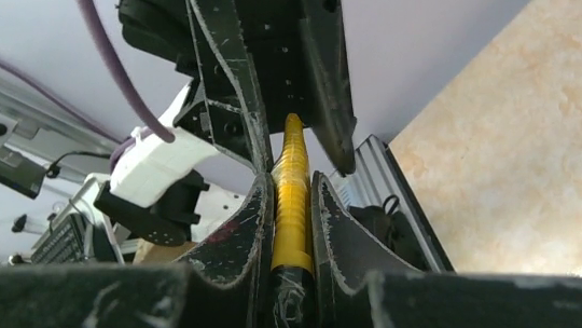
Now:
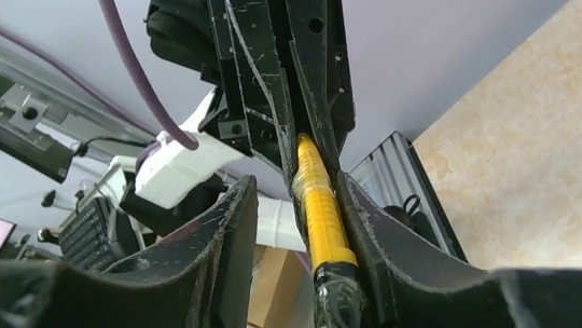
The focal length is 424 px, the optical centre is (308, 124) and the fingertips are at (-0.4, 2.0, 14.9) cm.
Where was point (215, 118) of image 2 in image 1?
[189, 111]
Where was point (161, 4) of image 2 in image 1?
out of view
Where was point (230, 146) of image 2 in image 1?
[206, 140]
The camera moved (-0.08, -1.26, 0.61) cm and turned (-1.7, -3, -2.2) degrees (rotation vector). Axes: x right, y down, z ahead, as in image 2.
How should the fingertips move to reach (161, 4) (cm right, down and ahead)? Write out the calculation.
Match in image 1: out of view, so can't triangulate
Depth by eye ≈ 28.6 cm
Right of the camera = (x - centre x) · depth / focal length = (161 - 308) · 28.6 / 424 = -9.9 cm
Down from the camera = (y - centre y) · depth / focal length = (4 - 124) · 28.6 / 424 = -8.1 cm
From the fingertips = (right, down, depth) - fingertips = (-9.9, -8.1, 28.6) - (-0.4, 2.0, 14.9) = (-9.5, -10.1, 13.7) cm
If I closed now, would that point be between the fingertips? no
